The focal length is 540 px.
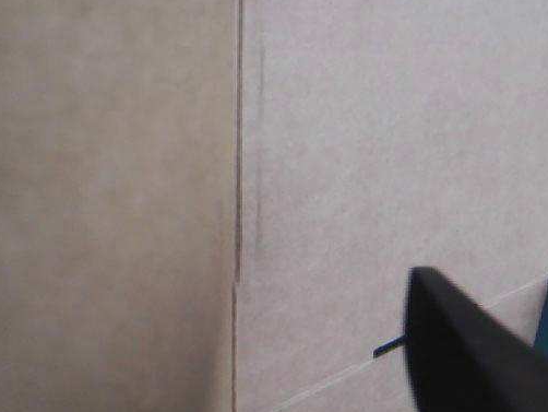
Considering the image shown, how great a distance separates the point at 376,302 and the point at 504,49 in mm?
107

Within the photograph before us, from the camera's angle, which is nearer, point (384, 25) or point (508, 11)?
point (384, 25)

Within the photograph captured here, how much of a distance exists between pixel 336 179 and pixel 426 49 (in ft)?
0.177

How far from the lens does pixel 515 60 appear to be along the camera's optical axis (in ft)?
0.680

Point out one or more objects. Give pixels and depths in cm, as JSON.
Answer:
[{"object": "box", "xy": [379, 131], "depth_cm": 17.6}]

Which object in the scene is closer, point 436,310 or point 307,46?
point 436,310

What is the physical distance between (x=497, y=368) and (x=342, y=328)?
0.118 metres

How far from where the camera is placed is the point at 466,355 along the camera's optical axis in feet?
0.297

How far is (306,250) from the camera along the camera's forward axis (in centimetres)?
17.4

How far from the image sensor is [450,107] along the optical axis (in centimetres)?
19.4

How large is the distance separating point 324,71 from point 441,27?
0.051 metres

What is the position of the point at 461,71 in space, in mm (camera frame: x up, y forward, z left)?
(48, 190, -67)

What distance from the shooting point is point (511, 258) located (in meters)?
0.253

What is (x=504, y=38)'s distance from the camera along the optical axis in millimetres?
199

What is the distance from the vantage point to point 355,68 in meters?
0.162

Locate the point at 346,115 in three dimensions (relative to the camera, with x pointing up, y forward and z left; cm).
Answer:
(2.8, 16.6, -2.3)

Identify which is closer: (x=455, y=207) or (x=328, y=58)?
(x=328, y=58)

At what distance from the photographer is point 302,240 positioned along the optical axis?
0.172m
